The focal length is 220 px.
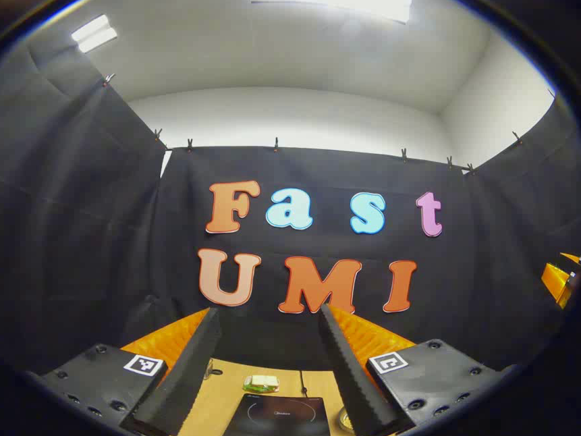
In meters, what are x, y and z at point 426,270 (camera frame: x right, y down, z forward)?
(0.710, 0.311, 0.914)

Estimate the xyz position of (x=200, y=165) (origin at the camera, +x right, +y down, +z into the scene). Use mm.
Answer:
(-528, -356, 1143)

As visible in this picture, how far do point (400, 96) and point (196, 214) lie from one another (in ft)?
9.06

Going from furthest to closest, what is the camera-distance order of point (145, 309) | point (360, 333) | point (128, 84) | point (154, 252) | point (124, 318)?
point (128, 84) → point (154, 252) → point (145, 309) → point (124, 318) → point (360, 333)

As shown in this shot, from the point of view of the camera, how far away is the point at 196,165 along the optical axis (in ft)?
3.76

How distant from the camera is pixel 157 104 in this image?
6.371ft

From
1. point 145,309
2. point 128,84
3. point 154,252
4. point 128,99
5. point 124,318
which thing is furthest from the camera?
point 128,99

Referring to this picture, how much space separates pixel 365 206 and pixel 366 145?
3.979 feet

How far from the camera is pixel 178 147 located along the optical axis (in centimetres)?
119.5

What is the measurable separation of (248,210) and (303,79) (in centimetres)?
203.1

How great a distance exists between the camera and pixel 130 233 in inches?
31.13

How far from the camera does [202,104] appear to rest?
1.98 m

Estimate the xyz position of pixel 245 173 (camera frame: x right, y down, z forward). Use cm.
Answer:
(-23.7, -27.1, 110.9)

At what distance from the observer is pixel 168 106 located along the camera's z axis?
6.387ft

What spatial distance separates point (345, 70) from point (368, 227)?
6.656ft

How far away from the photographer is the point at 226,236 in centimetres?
98.5

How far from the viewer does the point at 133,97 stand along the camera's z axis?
1869 millimetres

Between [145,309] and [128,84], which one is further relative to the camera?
[128,84]

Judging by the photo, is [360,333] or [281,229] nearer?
[360,333]

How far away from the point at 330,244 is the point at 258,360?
72.7 cm

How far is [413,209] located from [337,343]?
1.13 metres

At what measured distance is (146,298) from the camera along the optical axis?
31.32 inches
